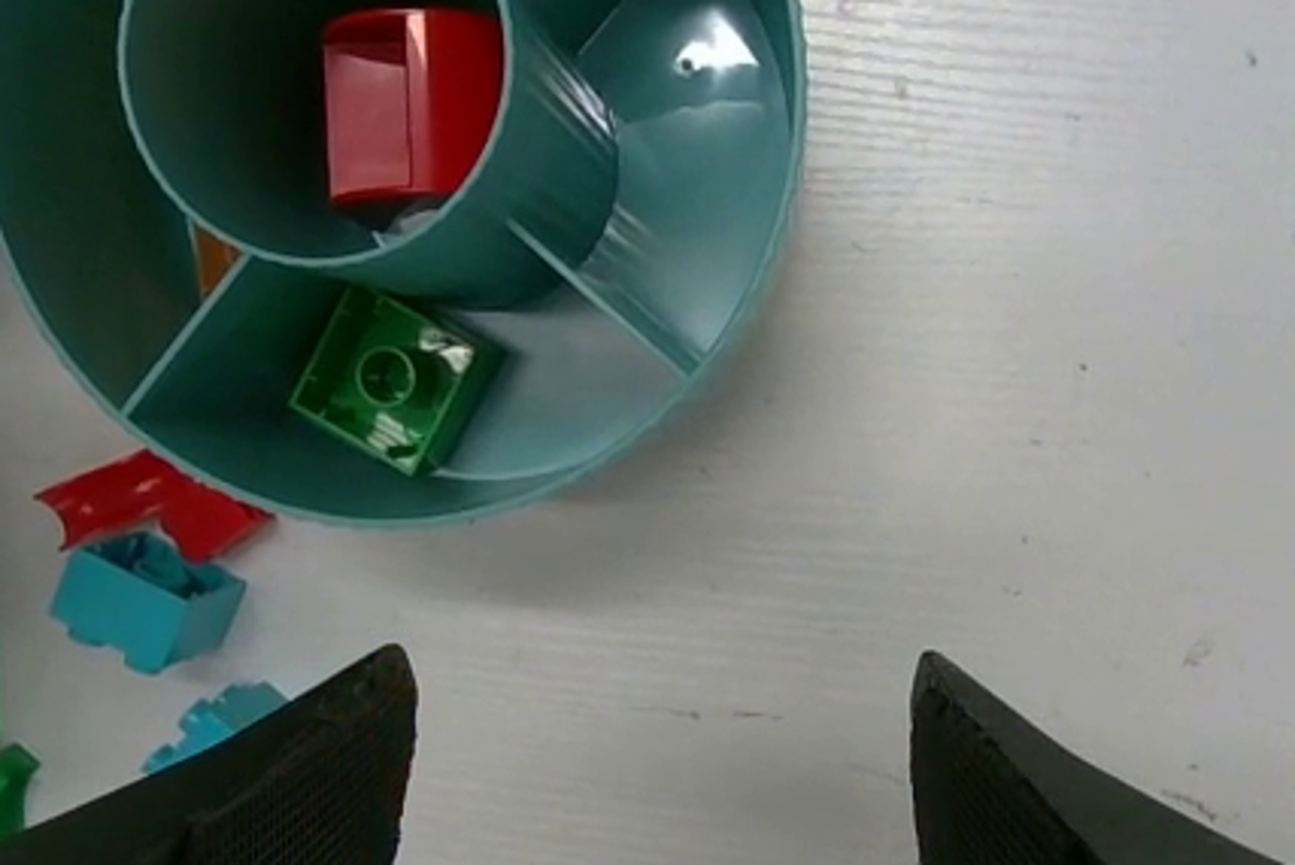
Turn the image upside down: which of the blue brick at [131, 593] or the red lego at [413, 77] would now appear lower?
The red lego
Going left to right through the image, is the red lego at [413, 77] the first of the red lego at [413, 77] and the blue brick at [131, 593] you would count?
No
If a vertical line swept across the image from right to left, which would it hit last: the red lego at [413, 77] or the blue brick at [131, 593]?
The blue brick
